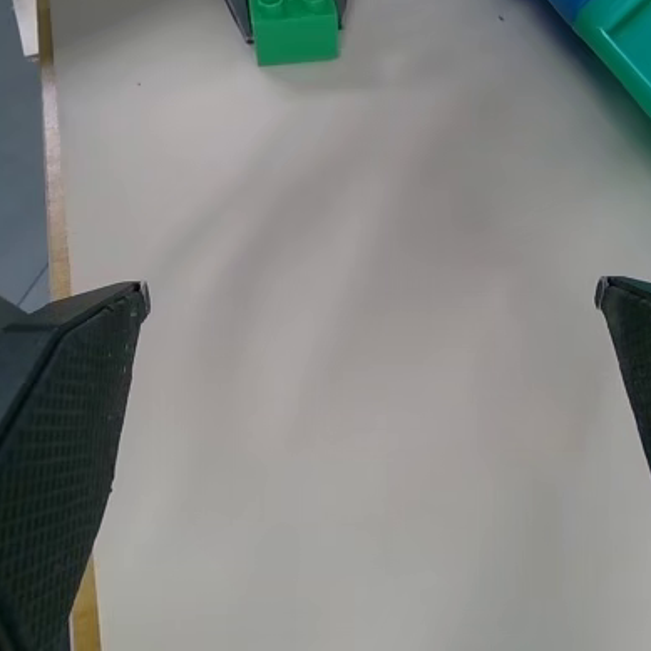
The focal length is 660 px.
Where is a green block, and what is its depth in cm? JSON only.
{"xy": [293, 7], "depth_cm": 24.3}
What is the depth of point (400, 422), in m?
0.171
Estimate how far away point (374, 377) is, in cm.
17.9
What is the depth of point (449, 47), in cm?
26.9
